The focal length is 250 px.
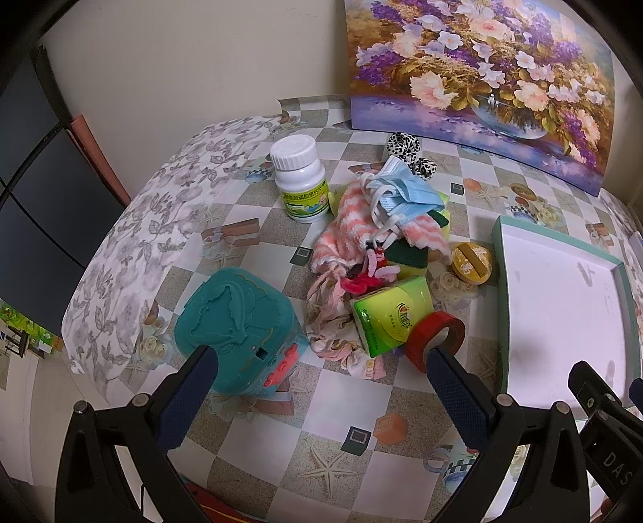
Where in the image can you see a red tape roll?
[436, 338]

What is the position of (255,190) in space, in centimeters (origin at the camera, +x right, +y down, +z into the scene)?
(-10.3, -13.6, 36.6)

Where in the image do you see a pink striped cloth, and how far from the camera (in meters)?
(346,225), 0.231 meters

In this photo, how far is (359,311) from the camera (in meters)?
0.180

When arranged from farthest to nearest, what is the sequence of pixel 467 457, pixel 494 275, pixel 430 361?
pixel 494 275 > pixel 467 457 > pixel 430 361

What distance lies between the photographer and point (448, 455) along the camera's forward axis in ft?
0.502

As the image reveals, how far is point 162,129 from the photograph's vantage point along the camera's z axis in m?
0.672

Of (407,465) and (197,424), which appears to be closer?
(407,465)

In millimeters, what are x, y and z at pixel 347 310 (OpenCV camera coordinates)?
(23, 29, 205)

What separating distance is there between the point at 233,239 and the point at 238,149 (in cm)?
27.4

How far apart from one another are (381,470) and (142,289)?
1.259ft

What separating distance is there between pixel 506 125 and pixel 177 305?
0.615 m

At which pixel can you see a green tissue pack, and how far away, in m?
(392, 314), 0.182 m

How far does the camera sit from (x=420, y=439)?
0.168 m

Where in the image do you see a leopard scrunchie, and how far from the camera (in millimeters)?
(404, 143), 315 millimeters

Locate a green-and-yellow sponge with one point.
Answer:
(406,258)

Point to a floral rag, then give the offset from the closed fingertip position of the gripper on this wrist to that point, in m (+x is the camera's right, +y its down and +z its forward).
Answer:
(330,318), offset (0.008, 0.001, 0.076)

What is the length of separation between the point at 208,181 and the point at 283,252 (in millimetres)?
260

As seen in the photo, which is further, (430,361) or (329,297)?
(329,297)

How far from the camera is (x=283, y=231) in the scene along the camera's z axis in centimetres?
31.2

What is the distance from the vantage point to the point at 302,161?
232 mm

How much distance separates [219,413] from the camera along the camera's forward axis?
0.204 metres

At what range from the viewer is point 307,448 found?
0.180 m
